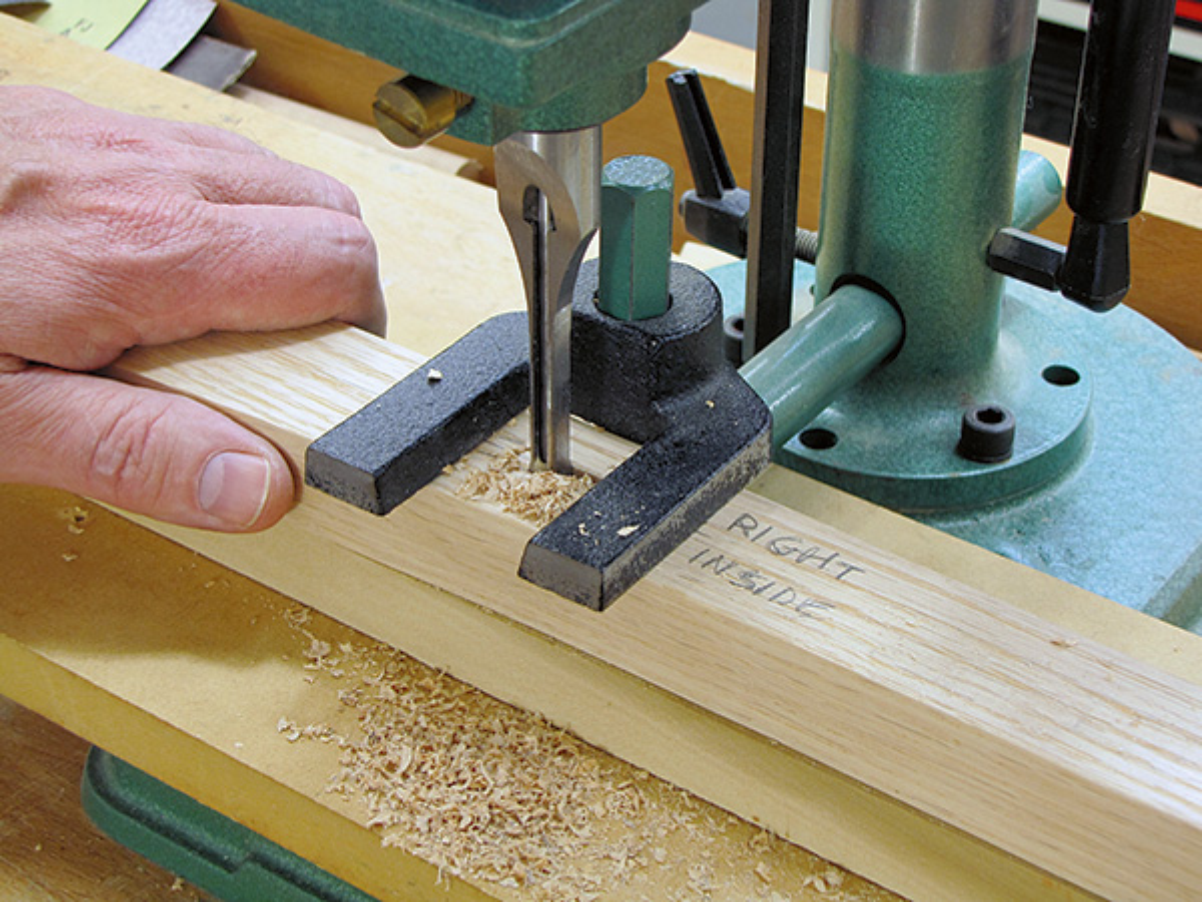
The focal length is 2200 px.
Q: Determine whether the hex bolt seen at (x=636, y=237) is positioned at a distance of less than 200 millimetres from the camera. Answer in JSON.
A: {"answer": false}
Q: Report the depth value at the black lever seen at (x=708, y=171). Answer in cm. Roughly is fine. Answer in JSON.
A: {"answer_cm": 59}
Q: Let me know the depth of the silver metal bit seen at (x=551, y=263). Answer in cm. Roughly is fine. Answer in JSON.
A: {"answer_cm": 46}
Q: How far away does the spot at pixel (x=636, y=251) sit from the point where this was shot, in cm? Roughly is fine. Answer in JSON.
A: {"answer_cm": 48}
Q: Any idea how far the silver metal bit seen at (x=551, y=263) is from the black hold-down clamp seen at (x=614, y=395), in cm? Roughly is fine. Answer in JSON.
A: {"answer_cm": 5}
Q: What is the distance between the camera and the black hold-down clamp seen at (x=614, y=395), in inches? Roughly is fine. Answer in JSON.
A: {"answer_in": 20}
